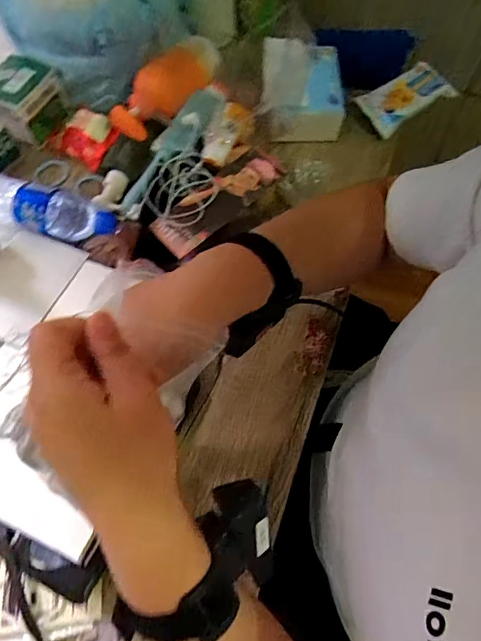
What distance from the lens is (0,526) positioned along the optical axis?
0.400 m

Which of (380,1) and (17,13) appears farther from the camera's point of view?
(380,1)

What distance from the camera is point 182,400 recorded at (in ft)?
1.269

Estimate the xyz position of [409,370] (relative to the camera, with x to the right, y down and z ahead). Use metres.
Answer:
(0.124, 0.036, 0.320)

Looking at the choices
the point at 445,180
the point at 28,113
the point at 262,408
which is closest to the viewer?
the point at 445,180

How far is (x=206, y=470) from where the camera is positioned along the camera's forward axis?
1.460 feet

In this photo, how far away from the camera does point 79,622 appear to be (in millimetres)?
389

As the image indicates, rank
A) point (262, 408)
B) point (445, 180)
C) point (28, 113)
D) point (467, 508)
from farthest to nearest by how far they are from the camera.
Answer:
point (28, 113)
point (262, 408)
point (445, 180)
point (467, 508)

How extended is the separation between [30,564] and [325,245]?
0.390 metres

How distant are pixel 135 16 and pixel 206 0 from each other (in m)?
0.215

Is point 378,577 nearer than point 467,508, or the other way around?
point 467,508

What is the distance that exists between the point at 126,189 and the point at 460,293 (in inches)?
17.81

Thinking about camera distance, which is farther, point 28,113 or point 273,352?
point 28,113

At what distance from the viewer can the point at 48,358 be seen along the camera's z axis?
0.759 ft

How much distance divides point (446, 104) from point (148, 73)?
0.431 meters

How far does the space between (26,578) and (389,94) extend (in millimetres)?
726

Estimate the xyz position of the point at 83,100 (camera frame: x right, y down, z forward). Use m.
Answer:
(-0.241, -0.338, 0.671)

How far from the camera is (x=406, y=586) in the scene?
0.245 metres

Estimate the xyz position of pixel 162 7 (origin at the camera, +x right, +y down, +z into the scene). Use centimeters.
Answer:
(-14.1, -56.5, 78.8)

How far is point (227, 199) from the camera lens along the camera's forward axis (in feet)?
1.791

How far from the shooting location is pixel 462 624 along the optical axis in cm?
21.1

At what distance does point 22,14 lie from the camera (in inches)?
22.18

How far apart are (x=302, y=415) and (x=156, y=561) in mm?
262
